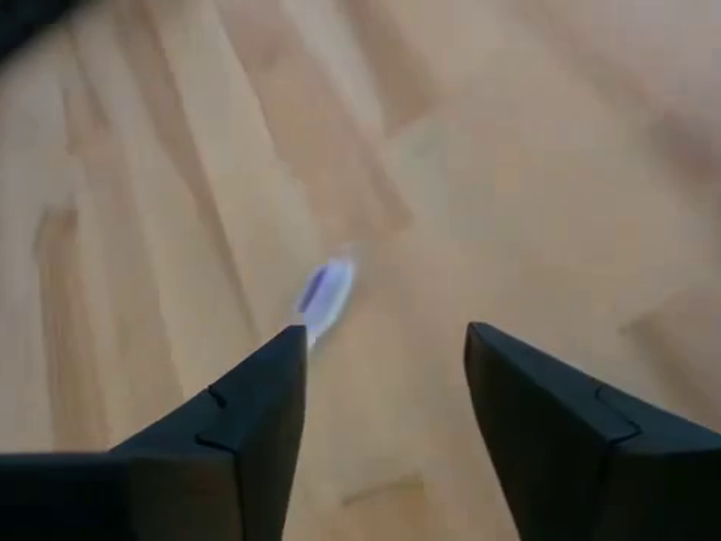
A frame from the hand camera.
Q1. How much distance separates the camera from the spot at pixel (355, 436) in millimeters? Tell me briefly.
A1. 193 mm from the camera.

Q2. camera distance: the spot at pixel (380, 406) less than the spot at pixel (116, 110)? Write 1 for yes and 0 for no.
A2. 1

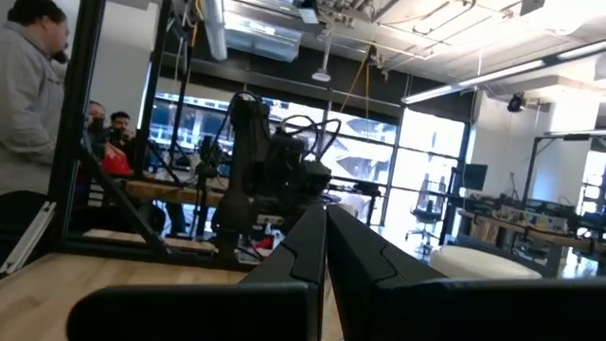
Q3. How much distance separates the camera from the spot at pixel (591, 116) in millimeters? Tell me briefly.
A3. 4349 mm from the camera.

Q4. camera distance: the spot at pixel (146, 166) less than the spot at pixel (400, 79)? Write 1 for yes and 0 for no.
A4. 1

